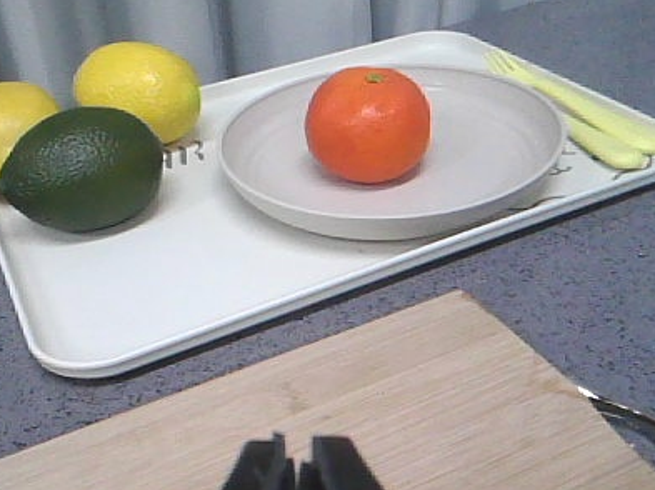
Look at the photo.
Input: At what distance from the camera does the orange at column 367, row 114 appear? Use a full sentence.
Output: The orange at column 367, row 114 is at a depth of 43.8 cm.
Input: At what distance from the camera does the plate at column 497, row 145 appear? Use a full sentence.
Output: The plate at column 497, row 145 is at a depth of 50.7 cm.
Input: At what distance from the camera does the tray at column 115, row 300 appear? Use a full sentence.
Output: The tray at column 115, row 300 is at a depth of 40.6 cm.
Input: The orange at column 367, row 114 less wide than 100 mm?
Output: Yep.
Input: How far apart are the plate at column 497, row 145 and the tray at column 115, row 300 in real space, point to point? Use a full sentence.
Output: As the crow flies, the plate at column 497, row 145 to the tray at column 115, row 300 is 25.5 cm.
